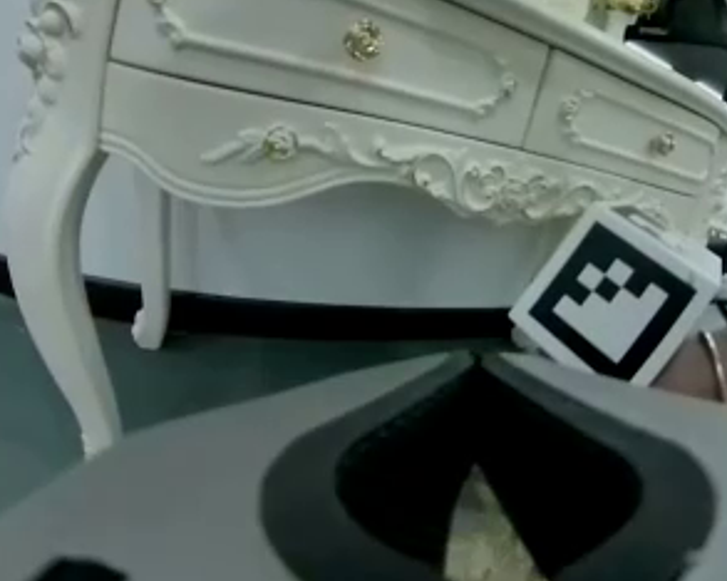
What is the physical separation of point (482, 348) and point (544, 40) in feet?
2.97

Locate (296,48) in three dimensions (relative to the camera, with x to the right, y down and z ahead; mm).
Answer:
(-63, -183, 261)

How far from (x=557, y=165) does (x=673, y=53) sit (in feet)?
2.32

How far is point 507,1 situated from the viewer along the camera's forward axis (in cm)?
25.0

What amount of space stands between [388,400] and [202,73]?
0.28m

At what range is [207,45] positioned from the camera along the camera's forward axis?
0.809 ft

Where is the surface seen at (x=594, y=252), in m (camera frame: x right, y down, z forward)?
(0.093, -0.012, 0.135)

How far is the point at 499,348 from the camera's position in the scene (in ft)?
3.53

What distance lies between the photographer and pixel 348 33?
24.8 centimetres

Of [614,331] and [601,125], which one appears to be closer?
[614,331]

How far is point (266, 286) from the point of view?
2.986 ft

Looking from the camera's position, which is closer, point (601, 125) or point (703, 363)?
point (703, 363)

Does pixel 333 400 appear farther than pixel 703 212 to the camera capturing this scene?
No

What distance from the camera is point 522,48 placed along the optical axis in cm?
29.6

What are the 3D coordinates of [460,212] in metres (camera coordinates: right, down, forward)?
(0.103, -0.082, 0.392)

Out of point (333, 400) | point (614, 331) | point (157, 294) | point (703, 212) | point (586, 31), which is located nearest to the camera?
point (333, 400)

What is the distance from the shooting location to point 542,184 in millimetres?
387

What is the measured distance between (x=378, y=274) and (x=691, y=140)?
0.73 meters

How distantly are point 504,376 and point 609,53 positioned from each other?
1.320ft

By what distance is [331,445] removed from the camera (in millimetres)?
77

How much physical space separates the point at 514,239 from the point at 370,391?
0.96 m

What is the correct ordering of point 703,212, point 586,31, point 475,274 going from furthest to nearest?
point 475,274 > point 703,212 > point 586,31

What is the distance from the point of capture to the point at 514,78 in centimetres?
31.5
